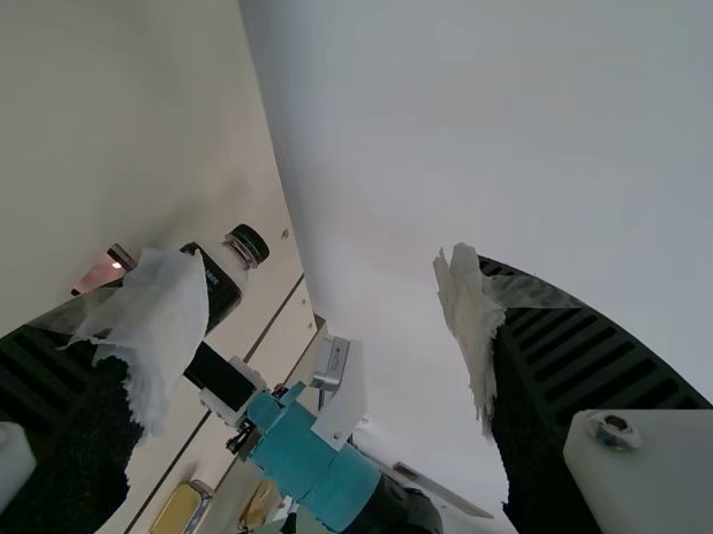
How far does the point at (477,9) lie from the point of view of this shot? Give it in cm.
~32.6 cm.
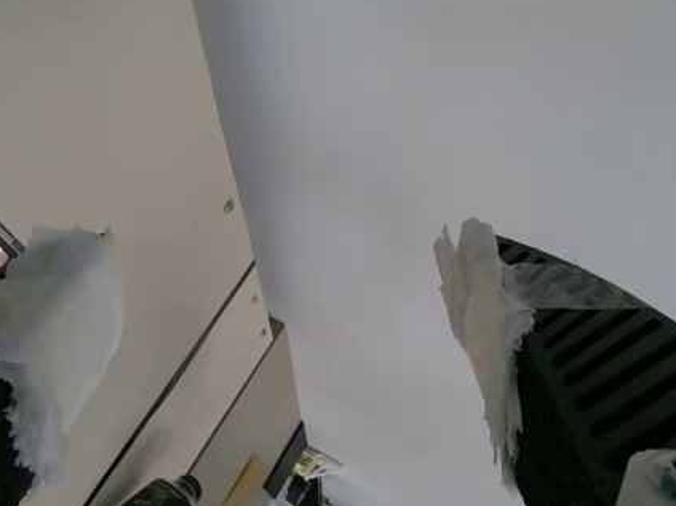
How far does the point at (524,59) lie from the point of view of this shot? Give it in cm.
~40.1 cm.
